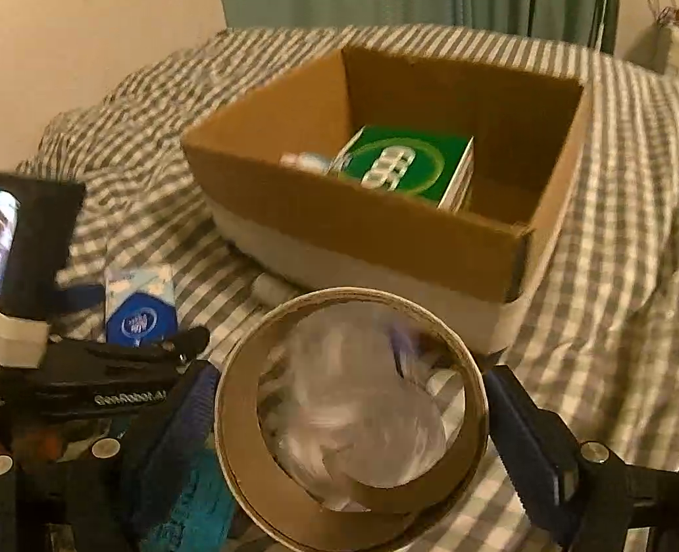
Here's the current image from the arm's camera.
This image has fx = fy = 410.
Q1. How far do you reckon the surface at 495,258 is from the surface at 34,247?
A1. 182 mm

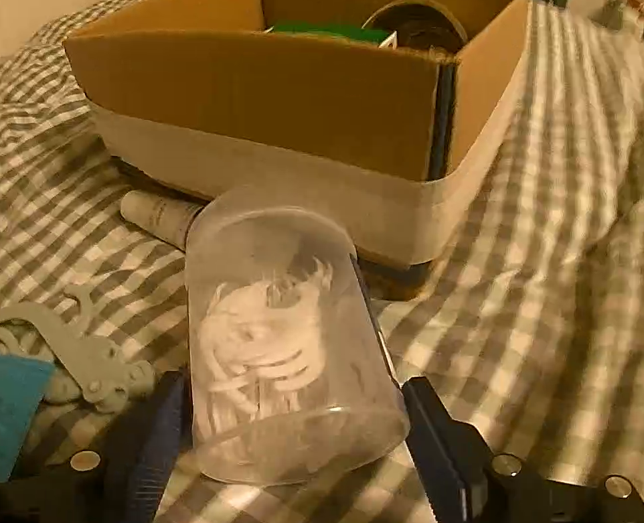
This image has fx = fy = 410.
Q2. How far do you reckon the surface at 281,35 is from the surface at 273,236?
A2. 66 mm

